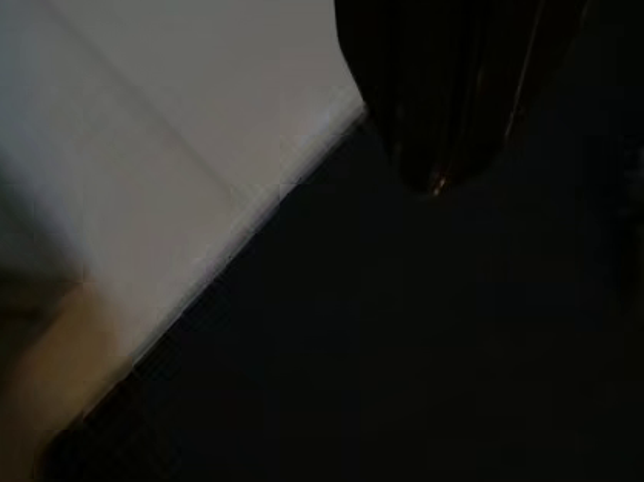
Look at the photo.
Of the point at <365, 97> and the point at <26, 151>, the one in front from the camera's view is the point at <365, 97>.
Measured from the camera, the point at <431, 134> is 8.4 cm away.
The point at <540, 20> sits 7.0 cm from the camera.
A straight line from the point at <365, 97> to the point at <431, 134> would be 1.1 cm long.
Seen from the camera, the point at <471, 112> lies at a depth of 8.1 cm.
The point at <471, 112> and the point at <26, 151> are 87.9 cm apart.
